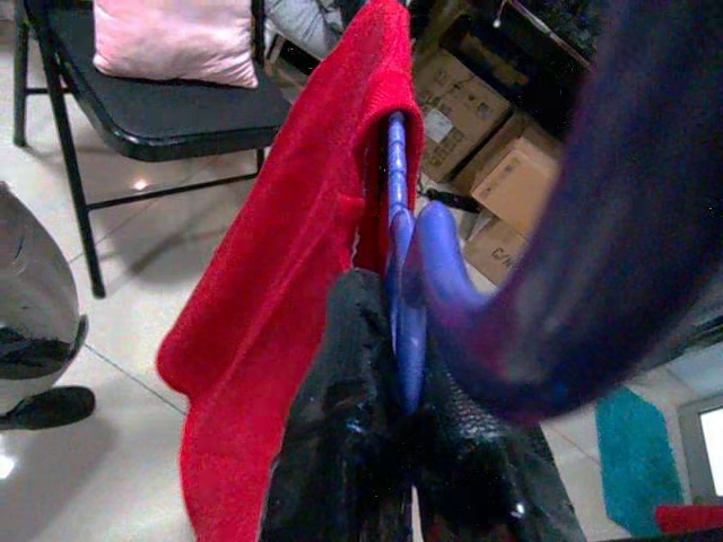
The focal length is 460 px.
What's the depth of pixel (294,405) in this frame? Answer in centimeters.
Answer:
I'd estimate 6.4 cm.
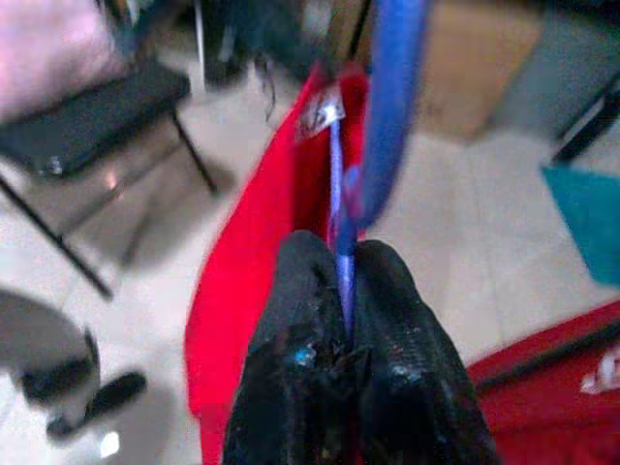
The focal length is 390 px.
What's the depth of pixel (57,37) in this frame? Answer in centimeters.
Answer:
I'd estimate 70.2 cm.
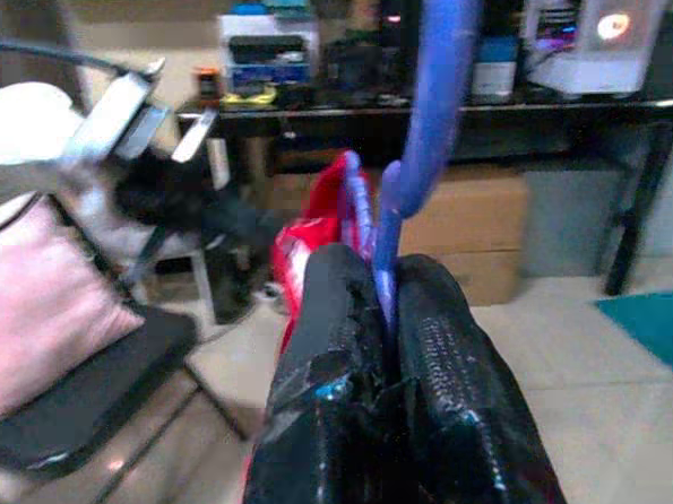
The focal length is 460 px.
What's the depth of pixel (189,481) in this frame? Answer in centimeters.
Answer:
I'd estimate 99.2 cm.
